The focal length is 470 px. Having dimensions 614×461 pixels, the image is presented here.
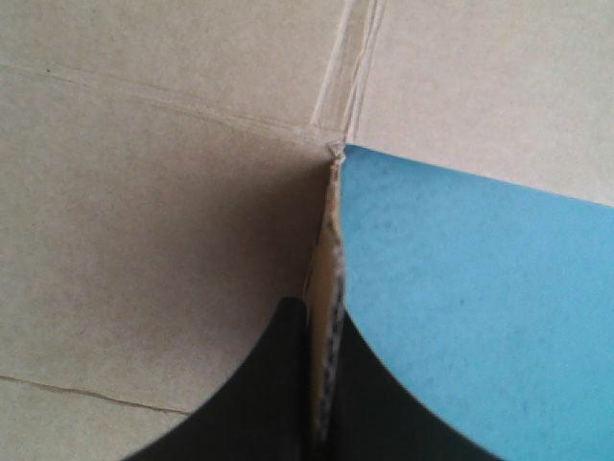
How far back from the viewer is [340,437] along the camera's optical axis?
6.6 centimetres

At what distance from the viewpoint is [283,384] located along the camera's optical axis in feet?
0.262

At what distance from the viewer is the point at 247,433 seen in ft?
0.214

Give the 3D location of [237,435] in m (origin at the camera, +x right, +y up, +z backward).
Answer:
(-0.009, -0.031, -0.064)

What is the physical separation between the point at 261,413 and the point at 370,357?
0.027m

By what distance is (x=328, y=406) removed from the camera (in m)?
0.076

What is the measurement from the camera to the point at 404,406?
74mm

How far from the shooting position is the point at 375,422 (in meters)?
0.069

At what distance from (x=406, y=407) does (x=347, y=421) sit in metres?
0.010

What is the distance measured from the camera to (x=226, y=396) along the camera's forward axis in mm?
76

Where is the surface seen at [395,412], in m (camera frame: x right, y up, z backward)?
(0.014, -0.031, -0.072)

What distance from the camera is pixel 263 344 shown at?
0.094m

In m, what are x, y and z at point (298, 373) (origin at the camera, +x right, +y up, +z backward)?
(-0.001, -0.030, -0.086)

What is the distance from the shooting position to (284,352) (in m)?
0.091
